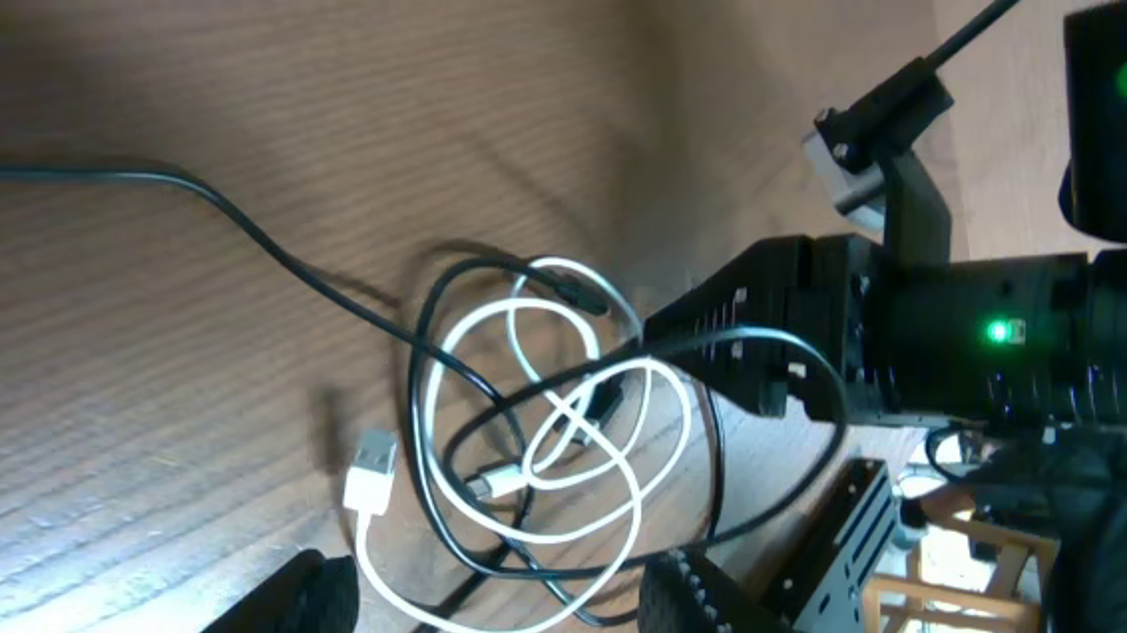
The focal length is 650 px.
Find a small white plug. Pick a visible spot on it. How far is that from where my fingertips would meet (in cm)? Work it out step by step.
Where the fingertips would meet: pixel (495, 587), depth ~ 9.5 cm
Small white plug: pixel (371, 474), depth ~ 20.4 cm
Forward = object depth - fingertip depth = 20.4 - 9.5 = 10.9 cm
Right of the fingertips ~ -4.0 cm
Down from the fingertips ~ 0.3 cm
Distance = sqrt(forward**2 + right**2 + down**2) = sqrt(10.9**2 + (-4.0)**2 + 0.3**2) = 11.6 cm
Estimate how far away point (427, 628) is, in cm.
23.8
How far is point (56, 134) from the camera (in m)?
0.17
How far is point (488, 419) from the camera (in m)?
0.26
